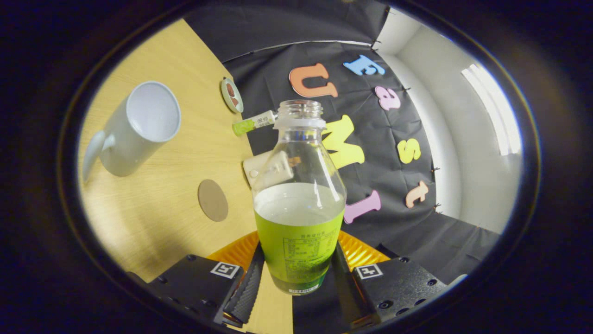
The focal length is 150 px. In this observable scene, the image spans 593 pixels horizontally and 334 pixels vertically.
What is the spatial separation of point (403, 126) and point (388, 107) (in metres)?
0.206

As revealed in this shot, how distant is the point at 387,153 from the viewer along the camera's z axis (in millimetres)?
892

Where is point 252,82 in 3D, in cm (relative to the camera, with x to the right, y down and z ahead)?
(-28.8, -59.7, 70.3)

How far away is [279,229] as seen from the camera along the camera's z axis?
0.264 feet

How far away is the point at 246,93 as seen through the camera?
71.0cm

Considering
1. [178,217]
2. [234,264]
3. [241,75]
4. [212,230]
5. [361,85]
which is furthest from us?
[361,85]

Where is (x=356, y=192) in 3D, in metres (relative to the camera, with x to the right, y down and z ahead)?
(0.340, 0.156, 0.860)

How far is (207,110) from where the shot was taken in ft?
1.283

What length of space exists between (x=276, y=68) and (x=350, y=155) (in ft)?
2.566

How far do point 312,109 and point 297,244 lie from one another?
0.097 metres

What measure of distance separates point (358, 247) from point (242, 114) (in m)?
0.843

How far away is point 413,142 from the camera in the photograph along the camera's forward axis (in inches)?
36.28

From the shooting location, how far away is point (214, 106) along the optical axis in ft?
1.488

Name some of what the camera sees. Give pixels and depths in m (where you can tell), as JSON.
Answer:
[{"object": "white mug", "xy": [138, 128]}, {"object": "round brown coaster", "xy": [212, 200], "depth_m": 0.305}, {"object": "wooden table", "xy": [153, 218]}, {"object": "small green-and-white tube", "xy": [254, 122], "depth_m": 0.528}, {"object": "small round dish", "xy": [232, 95]}, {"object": "bottle", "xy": [299, 204], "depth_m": 0.081}]

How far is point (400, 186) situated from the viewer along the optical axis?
910 mm

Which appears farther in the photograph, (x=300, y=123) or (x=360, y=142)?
(x=360, y=142)

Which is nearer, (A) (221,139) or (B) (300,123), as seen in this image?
(B) (300,123)

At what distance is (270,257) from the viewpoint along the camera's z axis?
93 mm
